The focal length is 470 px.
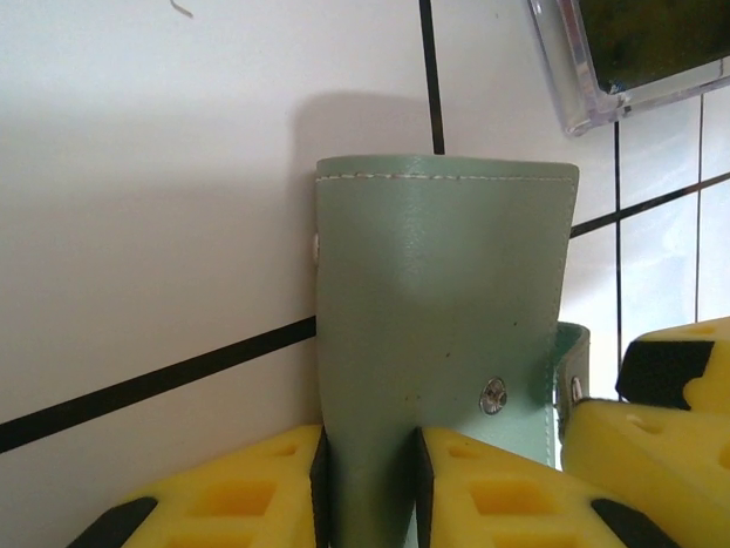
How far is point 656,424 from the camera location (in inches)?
2.73

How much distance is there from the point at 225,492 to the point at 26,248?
0.045 metres

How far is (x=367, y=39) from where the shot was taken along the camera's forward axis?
95 mm

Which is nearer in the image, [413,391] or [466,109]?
[413,391]

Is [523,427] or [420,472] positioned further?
[523,427]

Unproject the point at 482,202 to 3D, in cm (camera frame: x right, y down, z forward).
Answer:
(2.1, -1.3, 8.3)

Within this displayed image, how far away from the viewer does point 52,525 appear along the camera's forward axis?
0.066 m

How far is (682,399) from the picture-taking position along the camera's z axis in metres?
0.101

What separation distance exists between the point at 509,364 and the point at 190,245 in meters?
0.067

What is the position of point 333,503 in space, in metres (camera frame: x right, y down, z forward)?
(-0.006, 0.042, 0.084)

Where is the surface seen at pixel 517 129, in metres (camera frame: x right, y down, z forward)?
(0.043, -0.041, 0.131)

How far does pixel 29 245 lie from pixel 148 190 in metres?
0.017

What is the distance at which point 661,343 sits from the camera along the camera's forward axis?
4.04 inches

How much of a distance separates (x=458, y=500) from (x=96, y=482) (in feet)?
0.176

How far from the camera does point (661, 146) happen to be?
0.656ft

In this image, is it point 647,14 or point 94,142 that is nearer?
point 94,142

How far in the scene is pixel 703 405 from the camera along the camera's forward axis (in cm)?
9.7

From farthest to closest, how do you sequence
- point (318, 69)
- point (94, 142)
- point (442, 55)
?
point (442, 55), point (318, 69), point (94, 142)

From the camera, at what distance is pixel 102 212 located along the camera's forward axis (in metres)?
0.067

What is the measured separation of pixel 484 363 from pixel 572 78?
0.320 ft

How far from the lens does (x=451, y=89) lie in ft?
0.367

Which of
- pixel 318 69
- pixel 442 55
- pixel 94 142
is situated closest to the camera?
pixel 94 142

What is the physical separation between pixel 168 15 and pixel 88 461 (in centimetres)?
6.8
